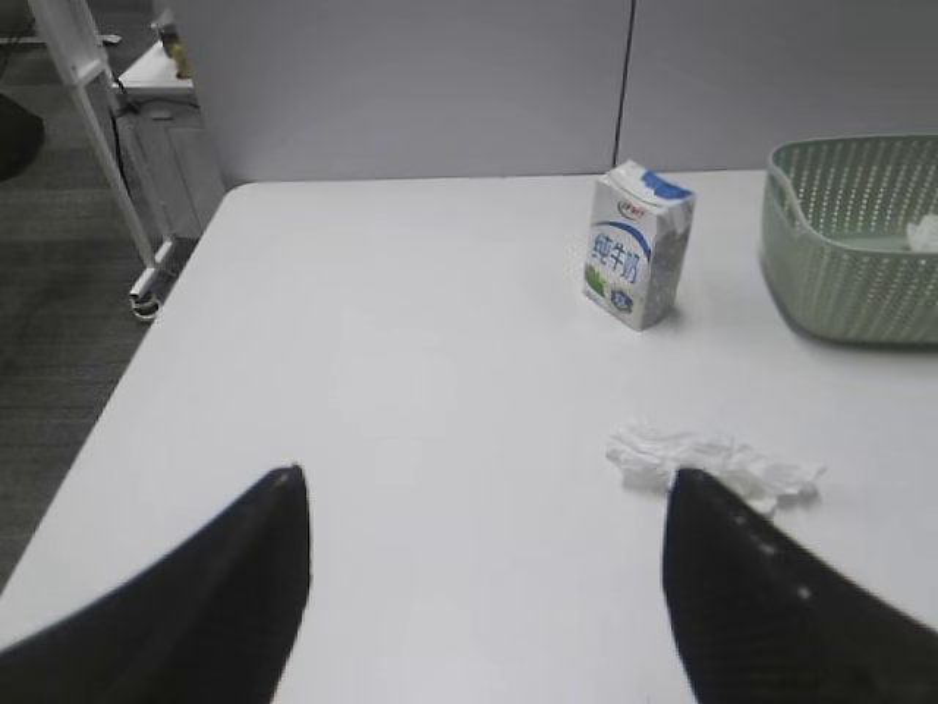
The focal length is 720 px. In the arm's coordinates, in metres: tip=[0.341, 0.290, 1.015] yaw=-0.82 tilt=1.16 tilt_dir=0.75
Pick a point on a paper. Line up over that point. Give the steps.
Paper: at (647, 453)
Spot straight below the gripper: below the image
Offset right in the image ≈ 0.103 m
Offset up in the image ≈ 0.200 m
Image right, in the arm's axes = (cos(yaw), sin(yaw)) = (cos(-0.82), sin(-0.82)) = (0.682, -0.731)
Image up, in the arm's axes = (-sin(yaw), cos(yaw)) = (0.731, 0.682)
Move = offset right · image right + offset up · image up = 0.103 · (0.682, -0.731) + 0.200 · (0.731, 0.682) = (0.216, 0.061) m
New position = tip + move = (0.341, 0.290) + (0.216, 0.061) = (0.557, 0.351) m
Length of the move = √(0.216² + 0.061²) = 0.224 m
Lined up to begin with (within 0.02 m)? 0.224 ≥ 0.02, so no
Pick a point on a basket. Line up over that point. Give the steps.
Basket: at (844, 275)
Spot straight below the gripper: below the image
Offset right in the image ≈ 0.238 m
Offset up in the image ≈ 0.302 m
Image right, in the arm's axes = (cos(yaw), sin(yaw)) = (cos(-0.82), sin(-0.82)) = (0.682, -0.731)
Image up, in the arm's axes = (-sin(yaw), cos(yaw)) = (0.731, 0.682)
Move = offset right · image right + offset up · image up = 0.238 · (0.682, -0.731) + 0.302 · (0.731, 0.682) = (0.383, 0.032) m
New position = tip + move = (0.341, 0.290) + (0.383, 0.032) = (0.724, 0.322) m
Length of the move = √(0.383² + 0.032²) = 0.384 m
Lined up to begin with (within 0.02 m)? 0.384 ≥ 0.02, so no
